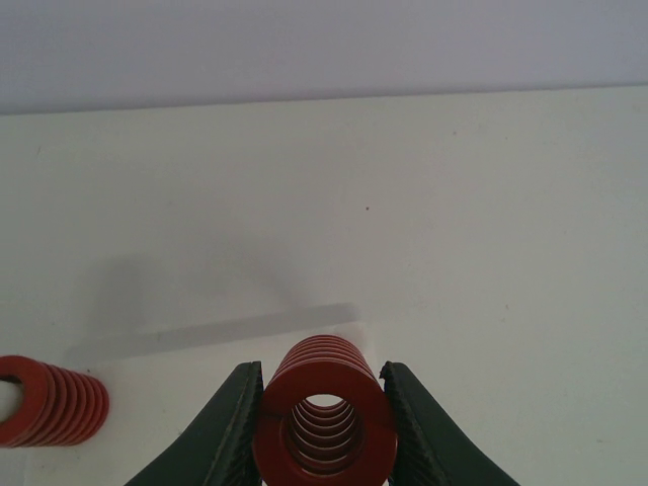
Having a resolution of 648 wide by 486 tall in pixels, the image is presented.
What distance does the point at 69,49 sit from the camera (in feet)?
0.752

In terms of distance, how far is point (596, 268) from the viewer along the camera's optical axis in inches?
9.01

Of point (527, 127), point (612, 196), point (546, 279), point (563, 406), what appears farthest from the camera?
point (527, 127)

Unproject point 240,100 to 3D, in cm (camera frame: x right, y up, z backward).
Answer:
(-5.7, 10.2, -27.6)

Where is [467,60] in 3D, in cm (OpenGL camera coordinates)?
(9.6, 12.4, -26.2)

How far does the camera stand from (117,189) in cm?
23.9

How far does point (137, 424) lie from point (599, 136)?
329 mm

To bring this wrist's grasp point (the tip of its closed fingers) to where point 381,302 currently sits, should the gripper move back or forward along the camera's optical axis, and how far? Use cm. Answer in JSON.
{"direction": "forward", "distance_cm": 12.1}

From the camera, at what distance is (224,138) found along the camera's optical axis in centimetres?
25.8

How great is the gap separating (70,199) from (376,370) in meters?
0.203

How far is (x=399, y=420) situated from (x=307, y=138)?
216 mm

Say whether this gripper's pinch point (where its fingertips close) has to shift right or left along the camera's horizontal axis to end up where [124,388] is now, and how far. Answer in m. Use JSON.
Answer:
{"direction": "left", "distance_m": 0.092}

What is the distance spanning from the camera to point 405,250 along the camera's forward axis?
0.229 metres

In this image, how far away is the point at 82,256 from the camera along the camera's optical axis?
8.70 inches

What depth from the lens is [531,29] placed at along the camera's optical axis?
24.3 cm

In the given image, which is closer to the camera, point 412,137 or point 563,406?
point 563,406

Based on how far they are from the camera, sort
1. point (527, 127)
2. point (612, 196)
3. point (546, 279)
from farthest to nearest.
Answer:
1. point (527, 127)
2. point (612, 196)
3. point (546, 279)

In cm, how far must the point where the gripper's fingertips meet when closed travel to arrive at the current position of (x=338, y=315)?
11.7

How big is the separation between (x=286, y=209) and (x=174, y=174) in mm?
74

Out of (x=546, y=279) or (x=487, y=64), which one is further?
(x=487, y=64)

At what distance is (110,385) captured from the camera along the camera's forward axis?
0.598 ft

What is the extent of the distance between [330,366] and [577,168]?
0.257 m

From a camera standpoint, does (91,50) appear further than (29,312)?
Yes

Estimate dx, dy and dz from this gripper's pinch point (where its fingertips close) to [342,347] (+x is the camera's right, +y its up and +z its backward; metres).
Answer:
(0.004, 0.010, -0.002)

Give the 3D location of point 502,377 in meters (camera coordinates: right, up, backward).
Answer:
(0.092, -0.066, -0.202)

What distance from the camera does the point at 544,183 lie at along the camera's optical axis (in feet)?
0.828

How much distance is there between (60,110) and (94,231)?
105 millimetres
